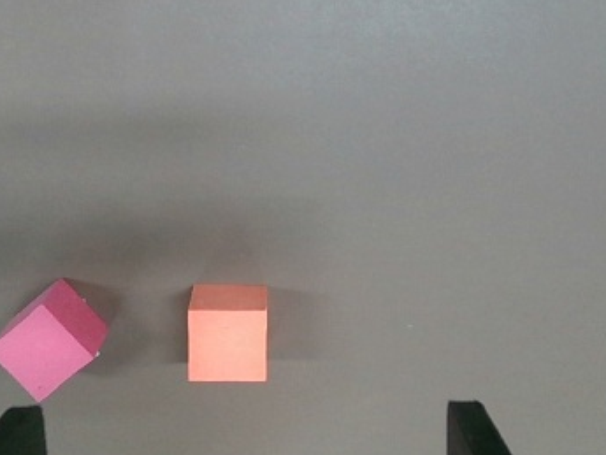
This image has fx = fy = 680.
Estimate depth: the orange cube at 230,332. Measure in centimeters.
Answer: around 53.6 cm
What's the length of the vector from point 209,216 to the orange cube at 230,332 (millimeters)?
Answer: around 99 mm
